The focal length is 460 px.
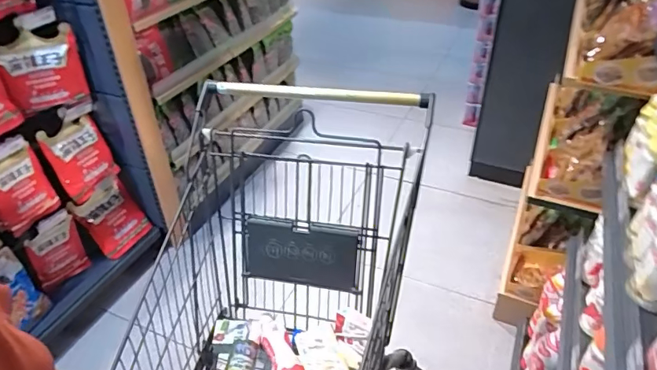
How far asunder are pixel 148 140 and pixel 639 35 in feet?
4.95

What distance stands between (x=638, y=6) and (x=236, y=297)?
1161 millimetres

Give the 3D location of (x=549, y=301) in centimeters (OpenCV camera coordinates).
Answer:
(60.7, 32.0, 126.4)

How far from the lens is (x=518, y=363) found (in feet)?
4.50

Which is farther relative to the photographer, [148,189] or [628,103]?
[148,189]

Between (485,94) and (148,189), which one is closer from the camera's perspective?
(148,189)

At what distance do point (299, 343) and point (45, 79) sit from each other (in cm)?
114.4

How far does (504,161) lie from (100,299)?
202.4 cm

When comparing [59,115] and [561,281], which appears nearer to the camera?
[561,281]

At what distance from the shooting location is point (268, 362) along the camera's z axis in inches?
40.14

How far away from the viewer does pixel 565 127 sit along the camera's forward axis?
1.55m

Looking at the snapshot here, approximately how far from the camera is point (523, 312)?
160.3 cm

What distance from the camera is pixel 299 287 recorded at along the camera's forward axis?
1.10 m

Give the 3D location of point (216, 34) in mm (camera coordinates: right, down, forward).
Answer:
(-468, -629, 1926)

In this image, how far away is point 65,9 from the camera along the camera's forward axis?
1.43 m

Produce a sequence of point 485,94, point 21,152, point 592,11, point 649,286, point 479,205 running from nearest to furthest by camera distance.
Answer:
point 649,286, point 592,11, point 21,152, point 479,205, point 485,94

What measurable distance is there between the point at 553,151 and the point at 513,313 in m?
0.59

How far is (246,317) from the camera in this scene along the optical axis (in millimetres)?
1149

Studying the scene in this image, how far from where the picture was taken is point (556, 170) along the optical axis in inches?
56.98

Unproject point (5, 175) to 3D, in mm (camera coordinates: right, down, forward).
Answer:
(-946, -27, 1351)

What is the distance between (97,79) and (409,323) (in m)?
1.43

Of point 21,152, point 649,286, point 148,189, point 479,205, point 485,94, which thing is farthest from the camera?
point 485,94

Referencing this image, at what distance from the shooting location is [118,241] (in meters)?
1.82
